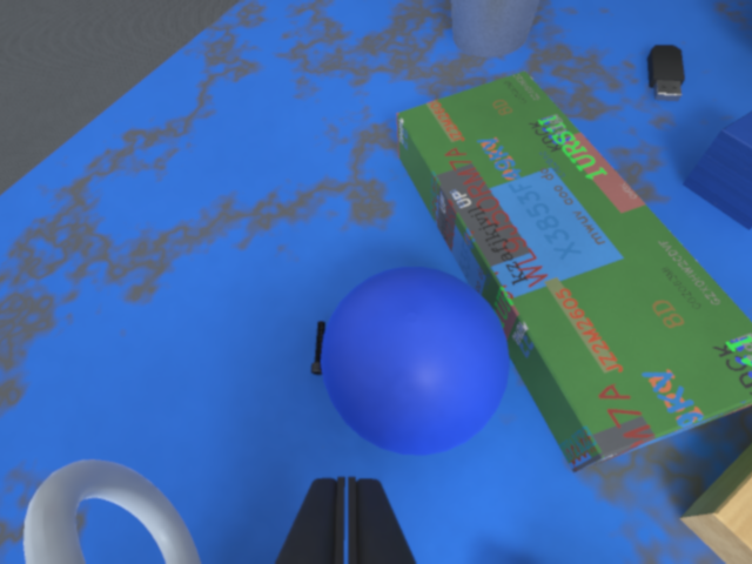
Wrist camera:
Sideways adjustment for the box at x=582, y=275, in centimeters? Something like 9.0 centimeters right.
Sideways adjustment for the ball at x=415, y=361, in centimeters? Something like 2.0 centimeters right.
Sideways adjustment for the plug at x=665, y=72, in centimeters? Something like 18.1 centimeters right.
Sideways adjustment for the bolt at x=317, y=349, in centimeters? Something like 1.3 centimeters left.
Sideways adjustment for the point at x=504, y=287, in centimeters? Something like 6.1 centimeters right.
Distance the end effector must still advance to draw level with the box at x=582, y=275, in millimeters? The box at x=582, y=275: 82 millimeters.
